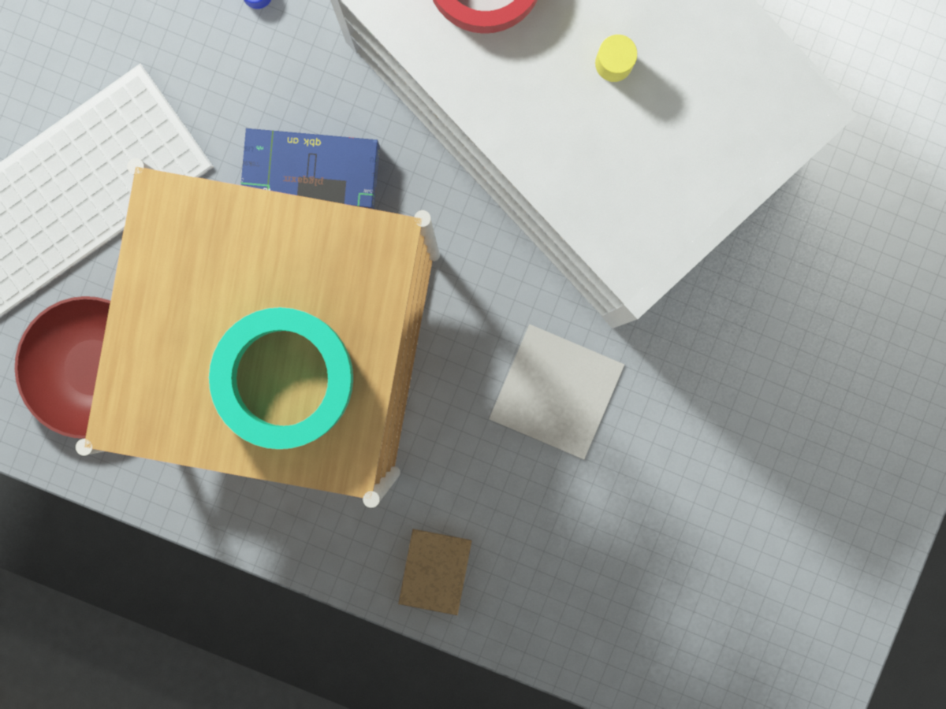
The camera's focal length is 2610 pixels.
[request] Estimate the camera's range to the cylinder at (616, 57). Report lengths in centimetres. No need to be exact. Tell me briefly.
[reply] I'd say 223 centimeters.
[request] Compute the depth of the box at (312, 165) in camera coordinates. Report lengths in centimetres. No need to be exact. Tell me briefly.
[reply] Roughly 264 centimeters.
[request] Between pixel (636, 76) and pixel (35, 160), which is nearer the lens? Tell me briefly.
[reply] The nearer one is pixel (636, 76).
